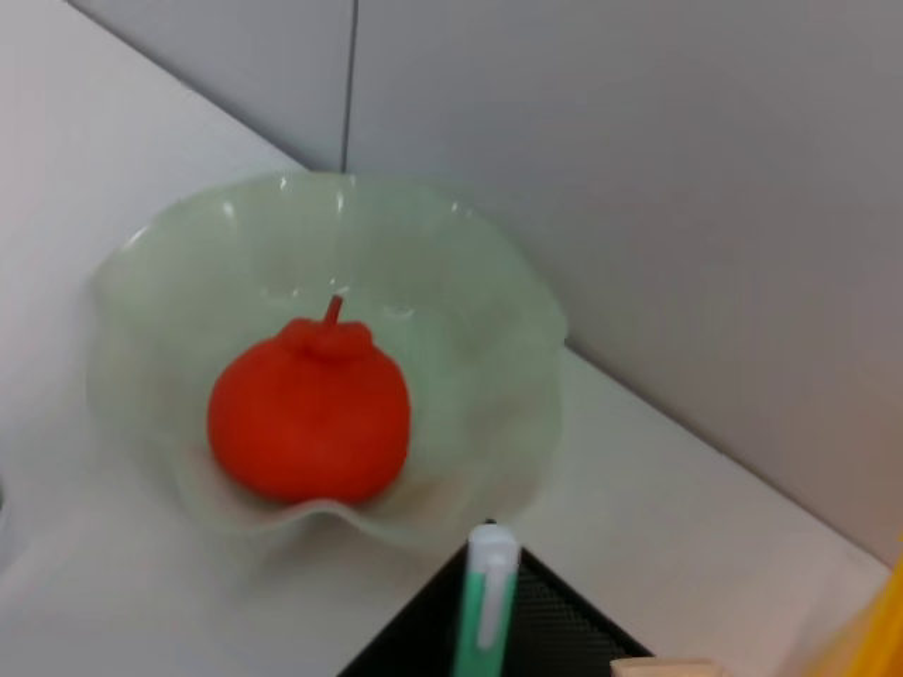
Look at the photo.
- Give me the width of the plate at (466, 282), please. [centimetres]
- About 20.9 cm, judging by the image.
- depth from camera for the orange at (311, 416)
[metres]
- Maybe 0.346 m.
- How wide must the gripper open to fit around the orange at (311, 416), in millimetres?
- About 83 mm, judging by the image.
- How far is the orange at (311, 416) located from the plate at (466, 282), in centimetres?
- roughly 13.3 cm
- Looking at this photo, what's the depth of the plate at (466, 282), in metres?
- Looks like 0.446 m.
